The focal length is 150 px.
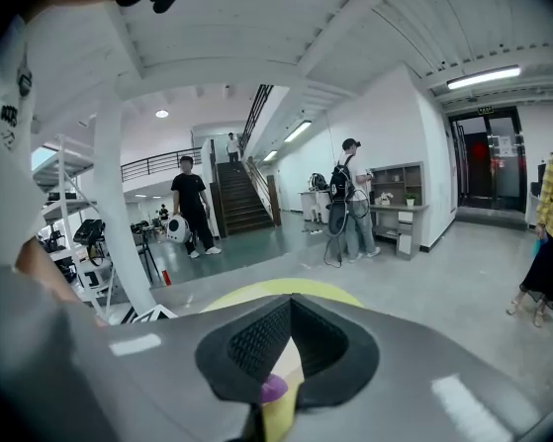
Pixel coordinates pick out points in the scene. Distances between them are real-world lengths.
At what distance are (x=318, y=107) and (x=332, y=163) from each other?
50.75 inches

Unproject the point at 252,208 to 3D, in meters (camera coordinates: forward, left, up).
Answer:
(4.099, 0.656, 0.353)

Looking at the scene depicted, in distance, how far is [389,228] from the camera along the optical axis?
2034mm

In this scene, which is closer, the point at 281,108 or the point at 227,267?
the point at 227,267

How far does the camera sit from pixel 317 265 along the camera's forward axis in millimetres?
2088

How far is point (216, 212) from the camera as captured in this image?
10.741ft

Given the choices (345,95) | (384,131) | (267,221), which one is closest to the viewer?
(384,131)

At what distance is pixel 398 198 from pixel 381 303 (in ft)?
5.16

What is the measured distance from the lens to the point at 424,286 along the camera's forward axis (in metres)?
1.05

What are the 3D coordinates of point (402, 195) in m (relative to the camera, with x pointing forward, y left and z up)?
(1.734, -1.827, 0.381)

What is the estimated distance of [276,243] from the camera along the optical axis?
2443mm

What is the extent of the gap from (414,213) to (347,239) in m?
0.95

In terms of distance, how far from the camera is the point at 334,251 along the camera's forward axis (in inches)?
85.79

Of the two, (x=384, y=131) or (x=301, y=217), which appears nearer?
(x=384, y=131)

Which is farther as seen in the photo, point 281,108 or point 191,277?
point 281,108

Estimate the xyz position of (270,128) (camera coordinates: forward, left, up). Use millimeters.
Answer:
(3055, 167, 2092)

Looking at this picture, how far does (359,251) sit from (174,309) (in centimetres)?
267.8

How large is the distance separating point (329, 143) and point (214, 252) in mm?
3243

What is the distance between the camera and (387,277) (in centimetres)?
140.7

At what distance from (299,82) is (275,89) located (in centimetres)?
68.7

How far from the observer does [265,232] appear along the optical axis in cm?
321.5

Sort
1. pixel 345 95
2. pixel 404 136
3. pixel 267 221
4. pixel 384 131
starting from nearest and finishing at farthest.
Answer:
pixel 404 136
pixel 384 131
pixel 345 95
pixel 267 221

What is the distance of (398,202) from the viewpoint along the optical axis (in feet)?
5.95
